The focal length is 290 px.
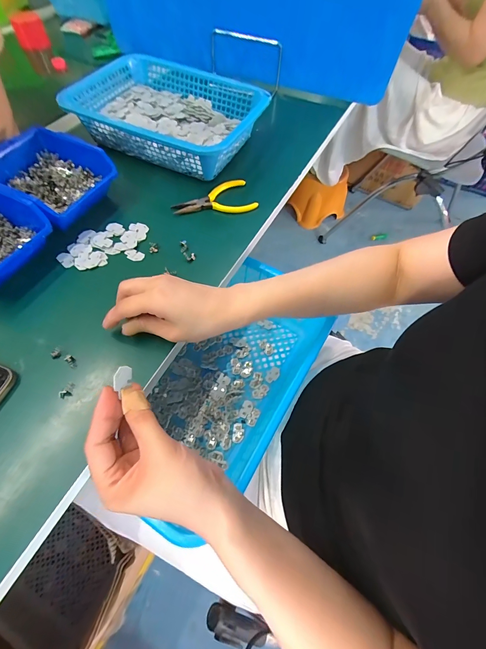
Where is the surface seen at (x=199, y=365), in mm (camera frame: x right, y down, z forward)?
(-68, 65, 455)

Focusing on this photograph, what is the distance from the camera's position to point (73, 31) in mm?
808

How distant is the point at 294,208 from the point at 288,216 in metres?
0.052

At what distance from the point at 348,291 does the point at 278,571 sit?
0.269 metres

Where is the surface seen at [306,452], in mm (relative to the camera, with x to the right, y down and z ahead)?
(73, 147, 334)

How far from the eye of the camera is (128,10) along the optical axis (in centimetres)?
65.7

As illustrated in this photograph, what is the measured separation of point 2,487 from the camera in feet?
0.827

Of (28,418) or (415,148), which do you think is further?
(415,148)

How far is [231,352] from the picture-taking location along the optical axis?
46.7 centimetres

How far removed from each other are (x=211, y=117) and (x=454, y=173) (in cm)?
90.9

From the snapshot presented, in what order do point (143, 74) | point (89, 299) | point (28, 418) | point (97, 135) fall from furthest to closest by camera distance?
point (143, 74) → point (97, 135) → point (89, 299) → point (28, 418)

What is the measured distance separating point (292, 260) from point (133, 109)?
1.083m

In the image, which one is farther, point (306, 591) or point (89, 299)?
point (89, 299)

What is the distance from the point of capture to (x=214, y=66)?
66.5 cm

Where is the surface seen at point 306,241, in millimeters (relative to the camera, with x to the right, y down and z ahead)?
(319, -417, 1464)

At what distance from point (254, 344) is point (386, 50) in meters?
0.758

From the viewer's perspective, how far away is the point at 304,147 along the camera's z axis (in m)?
0.613

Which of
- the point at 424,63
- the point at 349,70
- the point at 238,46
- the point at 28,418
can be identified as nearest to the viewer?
the point at 28,418

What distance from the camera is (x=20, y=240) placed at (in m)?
0.362

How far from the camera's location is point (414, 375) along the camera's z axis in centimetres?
28.8

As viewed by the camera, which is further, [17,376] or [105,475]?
[17,376]

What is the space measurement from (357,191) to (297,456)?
175.7cm

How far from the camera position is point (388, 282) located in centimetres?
33.9
